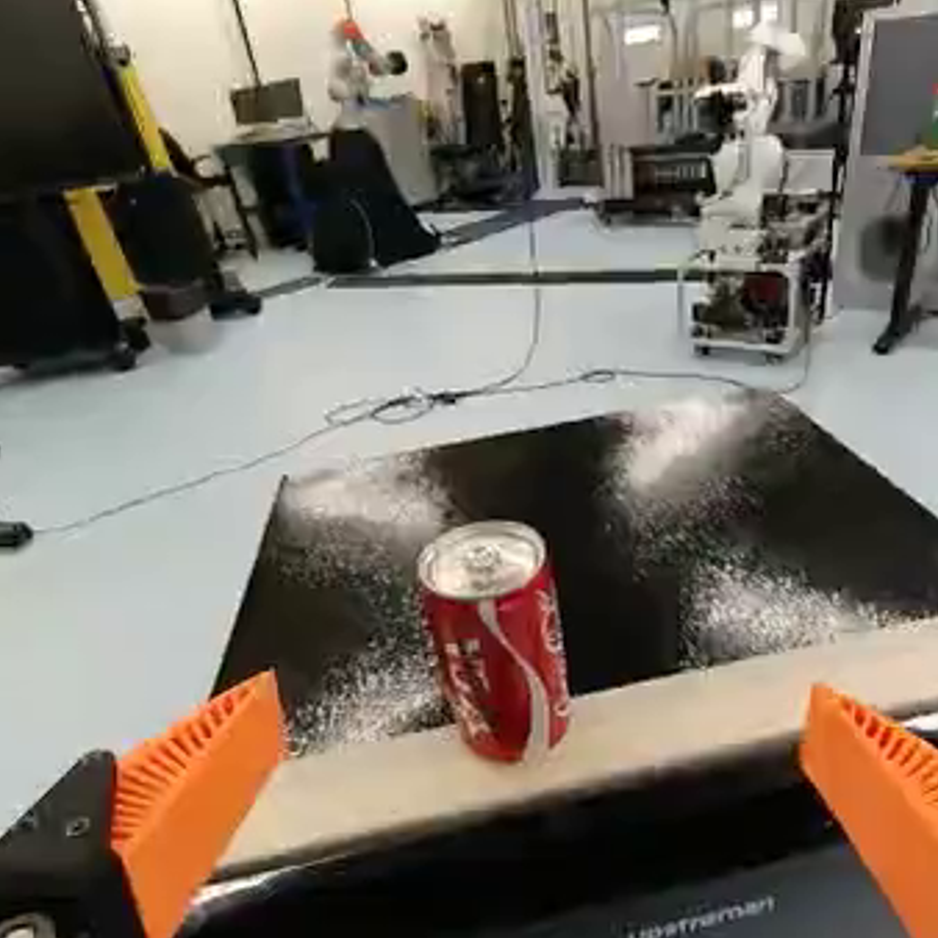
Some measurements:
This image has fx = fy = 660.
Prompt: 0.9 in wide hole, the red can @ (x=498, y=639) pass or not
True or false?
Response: False

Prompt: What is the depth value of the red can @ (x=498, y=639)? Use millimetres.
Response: Approx. 271 mm

